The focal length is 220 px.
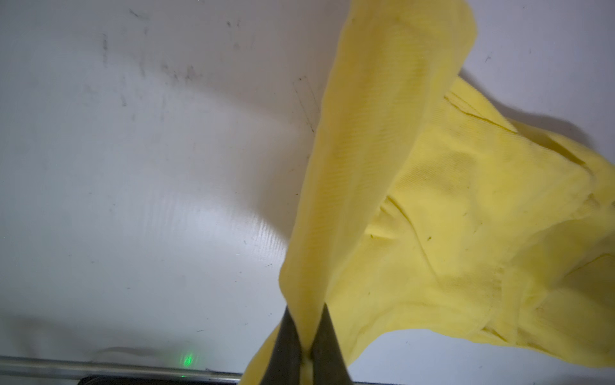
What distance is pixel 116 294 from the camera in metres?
0.208

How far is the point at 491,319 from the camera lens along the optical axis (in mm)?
286

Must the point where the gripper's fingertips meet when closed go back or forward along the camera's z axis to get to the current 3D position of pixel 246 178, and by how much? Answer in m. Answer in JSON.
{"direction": "forward", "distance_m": 0.096}

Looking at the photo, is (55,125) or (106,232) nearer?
(55,125)

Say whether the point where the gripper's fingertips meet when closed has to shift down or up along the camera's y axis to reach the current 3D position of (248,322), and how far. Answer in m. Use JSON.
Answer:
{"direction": "down", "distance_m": 0.087}

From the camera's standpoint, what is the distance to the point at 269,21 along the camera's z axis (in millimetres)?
156

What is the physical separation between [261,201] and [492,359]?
0.428m

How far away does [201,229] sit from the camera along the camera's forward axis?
0.200m

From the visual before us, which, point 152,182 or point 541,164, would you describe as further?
point 541,164

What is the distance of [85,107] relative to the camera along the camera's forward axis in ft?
0.514

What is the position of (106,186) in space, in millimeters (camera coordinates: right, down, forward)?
(-165, -4, 176)

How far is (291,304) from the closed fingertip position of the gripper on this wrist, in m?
0.018

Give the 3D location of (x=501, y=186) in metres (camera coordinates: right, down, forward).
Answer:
(0.197, -0.005, 0.217)

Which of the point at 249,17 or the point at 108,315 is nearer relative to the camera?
the point at 249,17

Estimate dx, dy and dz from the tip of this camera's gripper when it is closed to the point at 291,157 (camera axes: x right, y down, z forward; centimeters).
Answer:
(-1.2, -7.9, 9.5)

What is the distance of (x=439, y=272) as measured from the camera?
9.68 inches

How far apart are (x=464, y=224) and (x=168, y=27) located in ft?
1.005

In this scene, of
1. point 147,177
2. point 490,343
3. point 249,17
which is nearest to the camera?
point 249,17

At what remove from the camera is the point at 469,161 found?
0.671 ft

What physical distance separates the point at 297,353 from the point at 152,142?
179 millimetres

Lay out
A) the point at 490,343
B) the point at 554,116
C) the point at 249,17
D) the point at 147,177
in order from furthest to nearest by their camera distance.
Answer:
1. the point at 490,343
2. the point at 554,116
3. the point at 147,177
4. the point at 249,17

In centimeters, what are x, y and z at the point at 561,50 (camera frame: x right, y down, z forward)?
(22.9, -11.8, 19.2)

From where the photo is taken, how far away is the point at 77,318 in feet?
0.691

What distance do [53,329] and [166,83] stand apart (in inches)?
10.00

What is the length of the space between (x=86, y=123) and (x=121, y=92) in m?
0.035

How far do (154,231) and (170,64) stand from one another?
13.1 centimetres

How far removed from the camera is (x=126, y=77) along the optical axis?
15.5 cm
